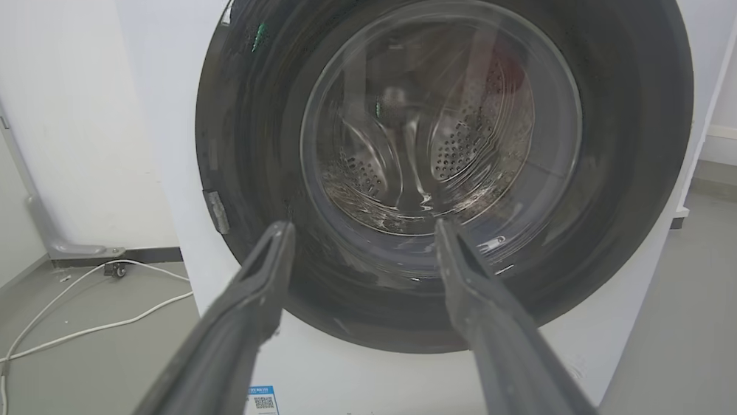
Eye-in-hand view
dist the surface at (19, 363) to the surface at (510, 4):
113.6cm
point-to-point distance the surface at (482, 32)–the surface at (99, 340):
99.7cm
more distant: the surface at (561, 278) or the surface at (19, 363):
the surface at (19, 363)
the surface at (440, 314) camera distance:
44.1cm
